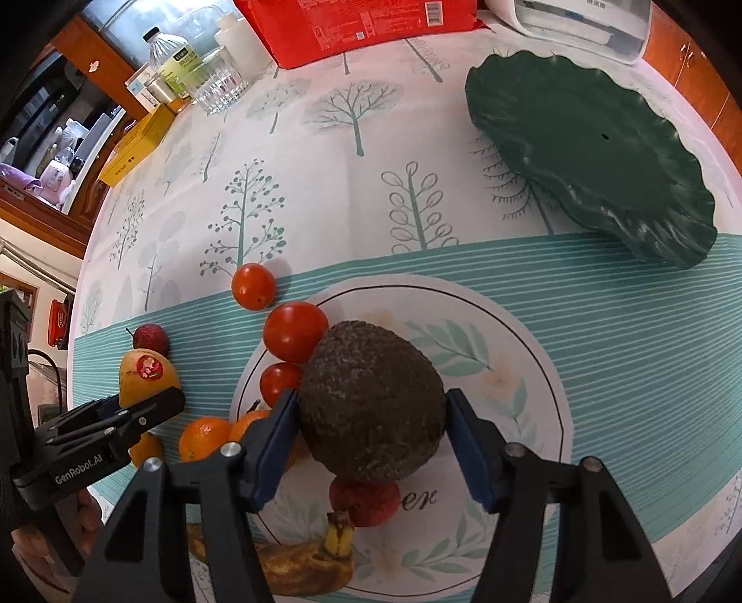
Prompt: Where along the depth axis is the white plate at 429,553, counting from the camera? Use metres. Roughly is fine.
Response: The depth is 0.12 metres.

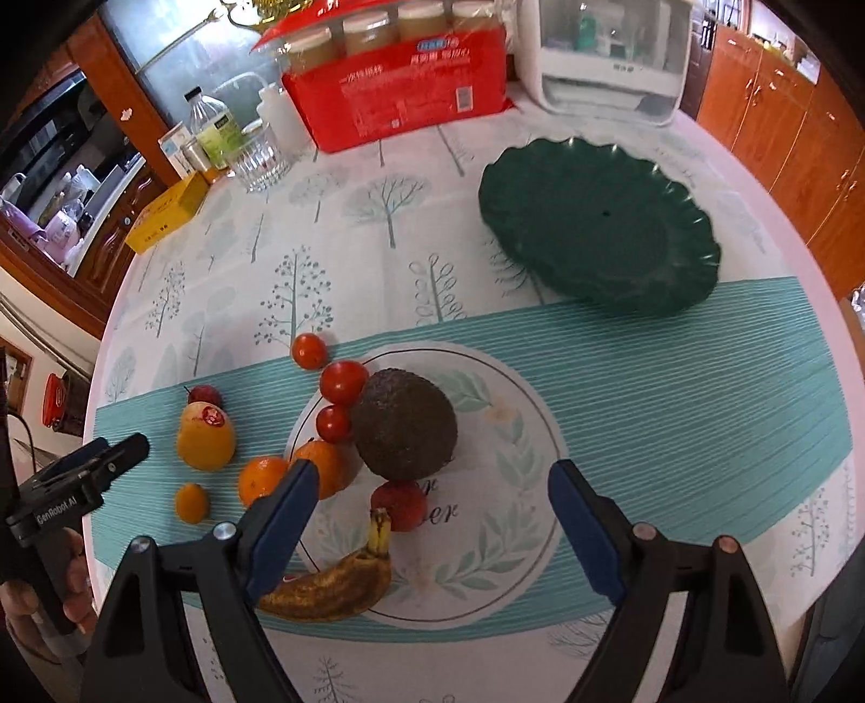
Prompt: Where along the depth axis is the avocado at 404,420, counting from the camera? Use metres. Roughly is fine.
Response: The depth is 0.18 metres.

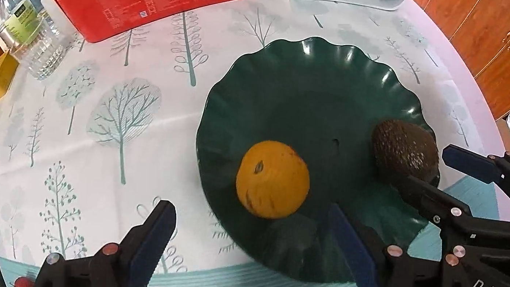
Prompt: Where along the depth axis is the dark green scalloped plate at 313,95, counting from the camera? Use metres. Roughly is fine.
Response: The depth is 0.22 metres.

